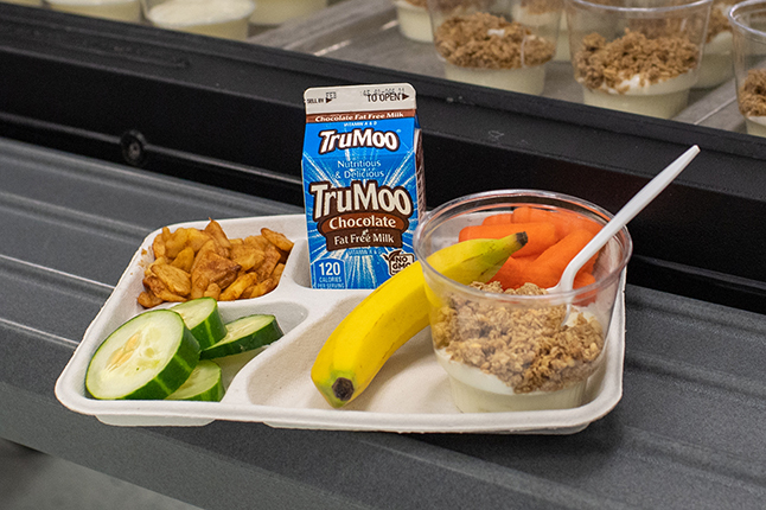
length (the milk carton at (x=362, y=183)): 10.2 cm
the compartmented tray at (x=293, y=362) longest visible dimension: 25.5 cm
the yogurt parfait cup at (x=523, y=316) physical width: 9.4 cm
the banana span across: 2.7 cm
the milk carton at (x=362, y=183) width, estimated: 5.9 cm
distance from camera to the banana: 57.3 cm
